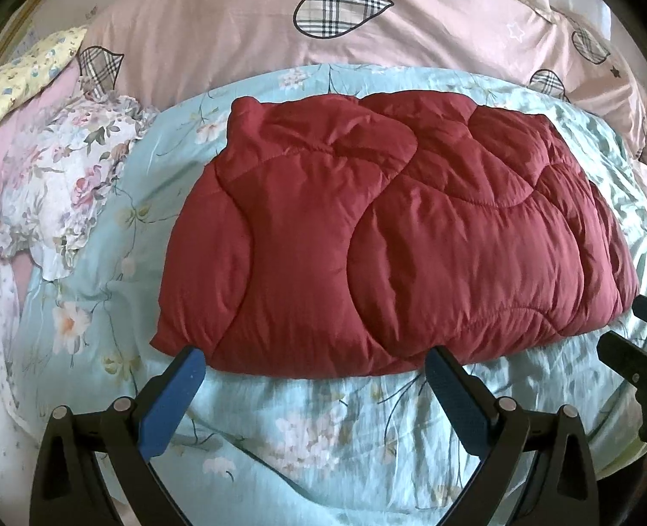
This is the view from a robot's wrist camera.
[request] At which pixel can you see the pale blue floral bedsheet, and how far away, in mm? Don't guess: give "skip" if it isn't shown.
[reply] [319, 440], 182 mm
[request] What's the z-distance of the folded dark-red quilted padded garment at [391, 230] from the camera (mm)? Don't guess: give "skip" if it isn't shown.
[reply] ~160 mm
